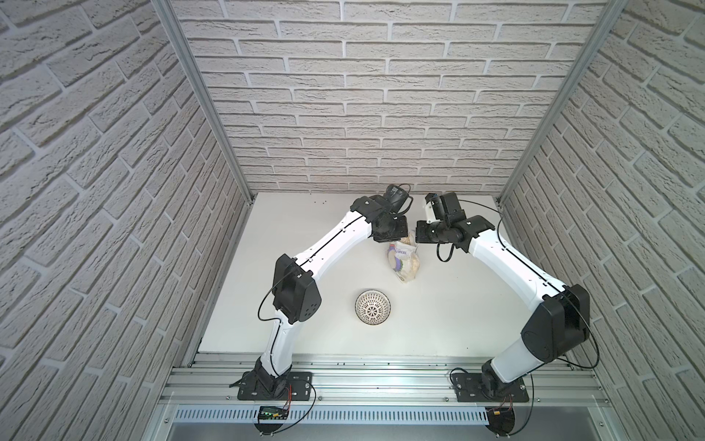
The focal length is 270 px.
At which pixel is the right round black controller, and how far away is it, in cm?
(501, 419), 70.2 cm
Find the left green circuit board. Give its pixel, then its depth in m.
(265, 412), 0.733 m
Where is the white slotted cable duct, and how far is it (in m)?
(246, 415), 0.710 m
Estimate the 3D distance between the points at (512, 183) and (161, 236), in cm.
130.2
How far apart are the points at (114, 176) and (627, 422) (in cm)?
136.9
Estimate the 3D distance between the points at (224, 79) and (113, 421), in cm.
95.4
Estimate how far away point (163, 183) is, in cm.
72.2
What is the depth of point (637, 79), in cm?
65.2
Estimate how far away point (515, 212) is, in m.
1.175
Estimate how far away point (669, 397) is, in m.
0.582
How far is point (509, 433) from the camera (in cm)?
68.4
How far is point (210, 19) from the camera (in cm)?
74.2
